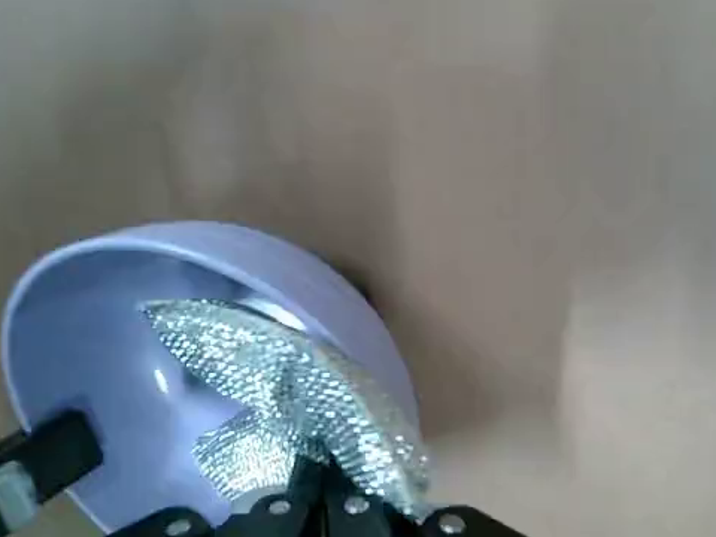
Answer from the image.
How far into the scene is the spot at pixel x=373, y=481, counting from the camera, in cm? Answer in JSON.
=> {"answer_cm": 12.0}
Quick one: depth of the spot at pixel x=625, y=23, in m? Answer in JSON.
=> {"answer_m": 0.130}
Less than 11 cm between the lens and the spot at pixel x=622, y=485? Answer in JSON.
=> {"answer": false}
